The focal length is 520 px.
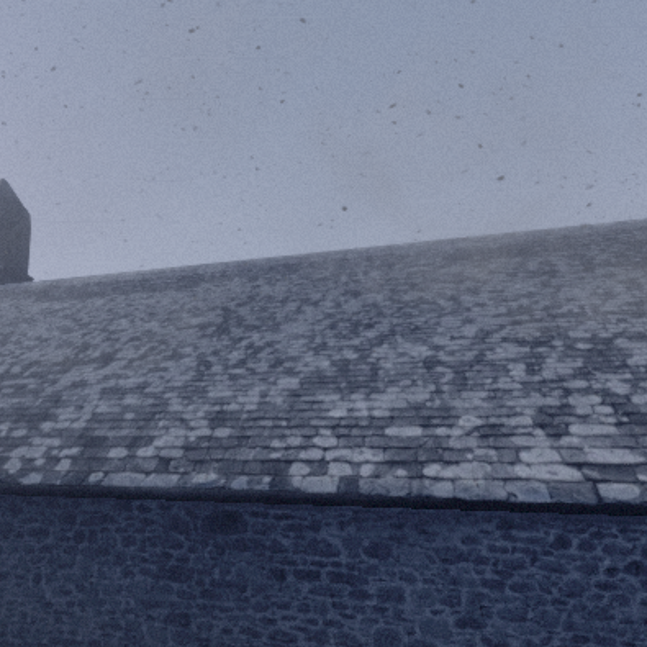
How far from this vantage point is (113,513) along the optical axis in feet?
25.0

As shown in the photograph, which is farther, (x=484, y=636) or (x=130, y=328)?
(x=130, y=328)

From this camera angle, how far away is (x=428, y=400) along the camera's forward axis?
872 centimetres

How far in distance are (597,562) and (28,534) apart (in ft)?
27.2

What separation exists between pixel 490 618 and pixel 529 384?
12.3 feet

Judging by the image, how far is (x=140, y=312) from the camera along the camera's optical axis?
13656 millimetres

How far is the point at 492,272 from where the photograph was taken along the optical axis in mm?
12690

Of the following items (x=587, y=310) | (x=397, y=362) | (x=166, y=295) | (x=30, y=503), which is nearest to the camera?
(x=30, y=503)

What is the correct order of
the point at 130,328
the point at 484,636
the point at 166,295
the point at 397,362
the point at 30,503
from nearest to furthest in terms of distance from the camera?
the point at 484,636
the point at 30,503
the point at 397,362
the point at 130,328
the point at 166,295

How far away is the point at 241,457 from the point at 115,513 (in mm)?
2200

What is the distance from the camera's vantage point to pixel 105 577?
7386 millimetres

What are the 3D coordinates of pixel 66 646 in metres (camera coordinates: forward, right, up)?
(7.19, -4.02, -5.06)

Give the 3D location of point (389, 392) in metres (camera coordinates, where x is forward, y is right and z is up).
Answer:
(9.03, 1.07, -1.22)

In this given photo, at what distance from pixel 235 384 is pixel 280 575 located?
3.80 metres

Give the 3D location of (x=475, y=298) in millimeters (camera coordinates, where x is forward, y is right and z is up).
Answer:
(11576, 3086, 418)

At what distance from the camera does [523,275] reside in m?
12.3

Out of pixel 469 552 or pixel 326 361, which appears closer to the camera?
pixel 469 552

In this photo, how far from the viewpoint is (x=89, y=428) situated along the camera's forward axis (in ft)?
29.5

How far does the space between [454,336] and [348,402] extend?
2708 mm

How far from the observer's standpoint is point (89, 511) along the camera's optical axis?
7699 mm

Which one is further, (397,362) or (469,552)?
(397,362)

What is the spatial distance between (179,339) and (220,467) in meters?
4.72

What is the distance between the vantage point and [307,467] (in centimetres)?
759
